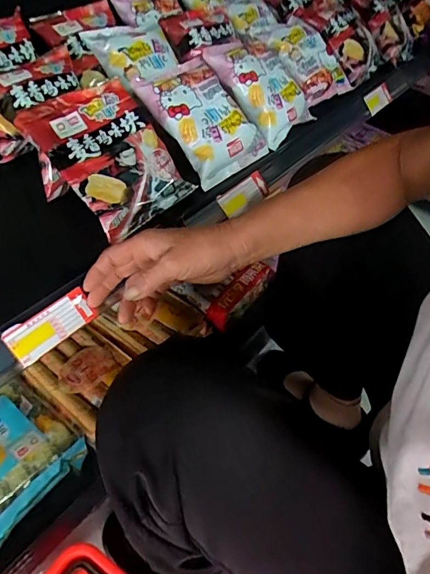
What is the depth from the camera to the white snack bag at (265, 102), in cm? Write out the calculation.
Edges: (209, 46), (281, 144)
Physical span parallel to the image plane ≈ 18.9 cm
Span in pixels = √((281 - 209)² + (144 - 46)²) = 122 px
Focal length ≈ 430 px
Depth = focal length · physical span / span in pixels = 430 · 18.9 / 122 = 66.6 cm
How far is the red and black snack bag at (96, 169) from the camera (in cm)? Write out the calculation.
Edges: (61, 94), (151, 218)
Physical span parallel to the image plane ≈ 18.9 cm
Span in pixels = √((151 - 61)² + (218 - 94)²) = 153 px
Depth = focal length · physical span / span in pixels = 430 · 18.9 / 153 = 53.1 cm
